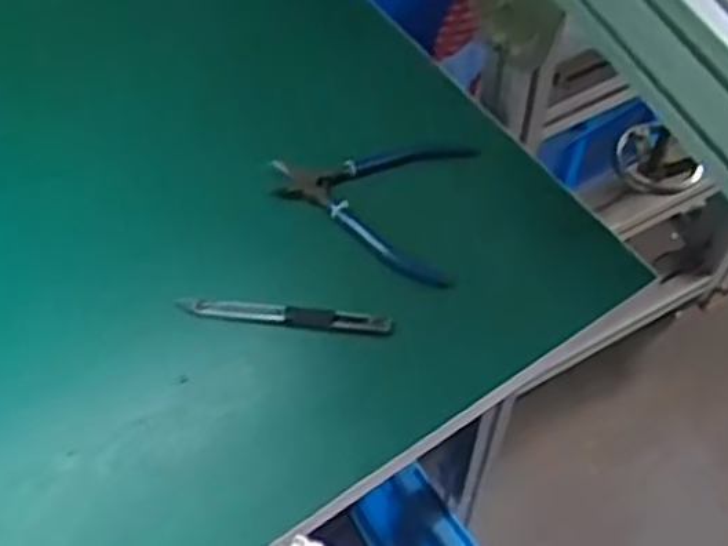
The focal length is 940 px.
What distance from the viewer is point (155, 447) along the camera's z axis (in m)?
0.561

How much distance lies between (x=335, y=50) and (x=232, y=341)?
0.288m

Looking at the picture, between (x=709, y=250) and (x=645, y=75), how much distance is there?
85.7 centimetres

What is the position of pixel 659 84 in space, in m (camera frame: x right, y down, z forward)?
(0.180, -0.115, 0.564)

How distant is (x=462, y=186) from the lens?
0.657 meters

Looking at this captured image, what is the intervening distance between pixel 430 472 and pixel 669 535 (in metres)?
0.473

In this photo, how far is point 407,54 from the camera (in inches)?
29.83

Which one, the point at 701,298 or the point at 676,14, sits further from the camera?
the point at 701,298

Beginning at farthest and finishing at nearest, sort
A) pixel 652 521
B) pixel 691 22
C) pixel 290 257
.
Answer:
pixel 652 521 → pixel 290 257 → pixel 691 22

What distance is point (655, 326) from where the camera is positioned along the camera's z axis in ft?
4.919

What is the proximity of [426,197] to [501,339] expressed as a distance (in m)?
0.112

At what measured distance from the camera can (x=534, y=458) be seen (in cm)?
130.1

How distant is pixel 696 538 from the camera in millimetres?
1294

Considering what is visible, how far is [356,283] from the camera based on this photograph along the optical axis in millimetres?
637

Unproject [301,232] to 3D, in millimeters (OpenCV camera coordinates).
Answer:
(-45, -29, 678)

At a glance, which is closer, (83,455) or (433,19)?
(83,455)

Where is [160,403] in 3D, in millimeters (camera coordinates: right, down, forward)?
(-123, 79, 572)

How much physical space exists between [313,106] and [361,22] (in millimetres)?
91

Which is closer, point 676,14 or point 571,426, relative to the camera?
point 676,14

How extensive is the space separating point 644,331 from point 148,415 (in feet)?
3.636

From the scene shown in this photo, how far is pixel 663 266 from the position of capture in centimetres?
132.7

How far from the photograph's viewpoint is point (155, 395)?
58.2cm

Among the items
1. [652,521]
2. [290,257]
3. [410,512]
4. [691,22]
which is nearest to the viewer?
[691,22]
